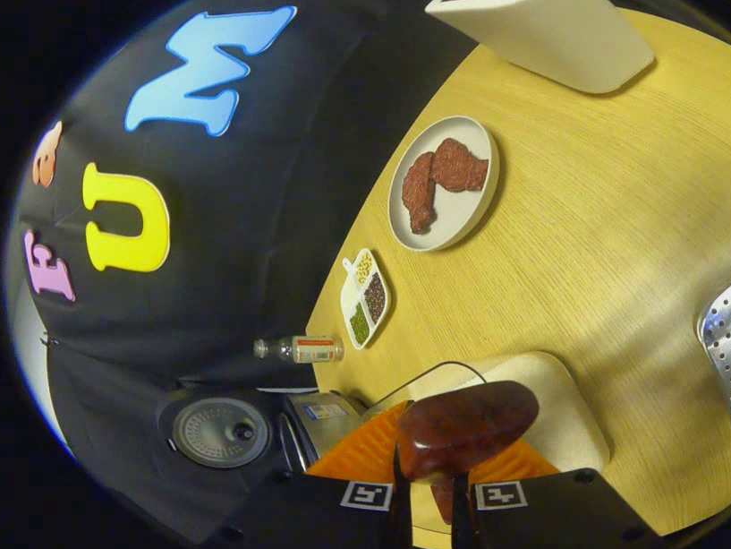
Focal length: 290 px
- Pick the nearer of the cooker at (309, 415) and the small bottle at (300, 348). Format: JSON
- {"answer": "cooker"}
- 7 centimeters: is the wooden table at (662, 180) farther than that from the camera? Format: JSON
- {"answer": true}
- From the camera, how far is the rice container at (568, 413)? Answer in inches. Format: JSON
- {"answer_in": 5.7}
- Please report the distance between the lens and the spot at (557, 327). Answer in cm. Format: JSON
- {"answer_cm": 20.0}
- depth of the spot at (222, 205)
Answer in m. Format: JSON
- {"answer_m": 0.605}
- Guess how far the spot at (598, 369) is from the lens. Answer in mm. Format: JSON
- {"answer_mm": 157}
